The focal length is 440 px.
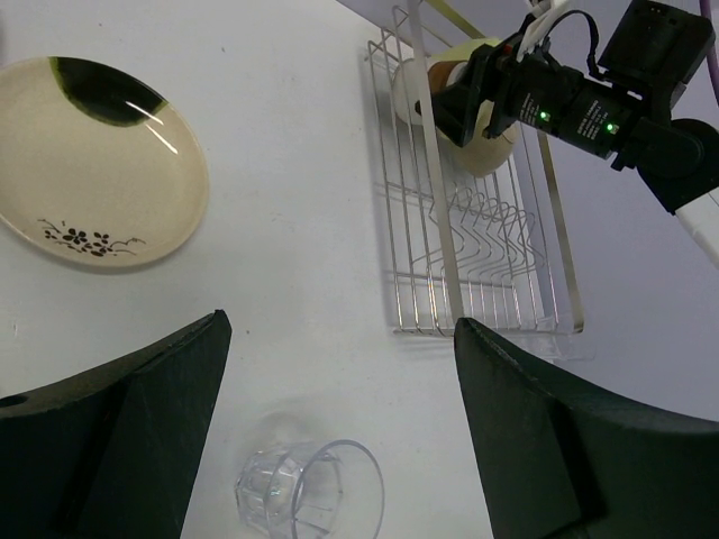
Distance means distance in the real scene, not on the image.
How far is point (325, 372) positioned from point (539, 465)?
0.354 meters

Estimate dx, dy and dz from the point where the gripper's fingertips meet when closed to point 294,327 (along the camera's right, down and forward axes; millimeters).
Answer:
(-52, 33, 259)

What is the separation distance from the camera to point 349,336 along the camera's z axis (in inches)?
17.85

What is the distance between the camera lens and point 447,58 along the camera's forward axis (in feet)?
1.683

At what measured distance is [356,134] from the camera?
0.530 metres

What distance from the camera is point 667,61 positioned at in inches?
13.71

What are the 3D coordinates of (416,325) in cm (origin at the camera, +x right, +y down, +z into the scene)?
(7.0, 6.3, 52.9)

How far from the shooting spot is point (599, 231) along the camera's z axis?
77.3cm

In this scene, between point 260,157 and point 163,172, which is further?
point 260,157

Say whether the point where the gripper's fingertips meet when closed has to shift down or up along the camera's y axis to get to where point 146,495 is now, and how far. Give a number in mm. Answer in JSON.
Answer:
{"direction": "down", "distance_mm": 31}

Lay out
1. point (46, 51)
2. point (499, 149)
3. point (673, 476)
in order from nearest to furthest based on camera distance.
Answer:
point (673, 476), point (46, 51), point (499, 149)

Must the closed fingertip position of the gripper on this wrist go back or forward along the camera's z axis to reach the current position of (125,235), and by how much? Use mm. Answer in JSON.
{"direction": "forward", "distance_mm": 170}

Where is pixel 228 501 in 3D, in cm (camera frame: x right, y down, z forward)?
(-9.9, 17.5, 33.3)

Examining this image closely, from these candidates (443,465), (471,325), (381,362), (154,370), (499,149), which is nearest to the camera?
(154,370)

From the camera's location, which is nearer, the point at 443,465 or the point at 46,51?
the point at 46,51

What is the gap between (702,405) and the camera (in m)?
0.662

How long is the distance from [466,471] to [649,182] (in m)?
0.383

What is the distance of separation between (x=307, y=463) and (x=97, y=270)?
226 millimetres

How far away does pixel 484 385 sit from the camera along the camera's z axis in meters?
0.116

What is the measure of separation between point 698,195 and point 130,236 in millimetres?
452

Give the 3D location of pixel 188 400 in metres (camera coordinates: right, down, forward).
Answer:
(-0.045, 0.034, 0.115)

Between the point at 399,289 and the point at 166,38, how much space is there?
341 millimetres

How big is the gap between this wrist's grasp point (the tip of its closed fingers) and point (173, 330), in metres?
0.228

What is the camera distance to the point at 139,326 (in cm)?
31.5

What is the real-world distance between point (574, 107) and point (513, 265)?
0.383 m

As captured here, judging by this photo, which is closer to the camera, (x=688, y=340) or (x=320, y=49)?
(x=320, y=49)

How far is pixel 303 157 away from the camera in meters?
0.461
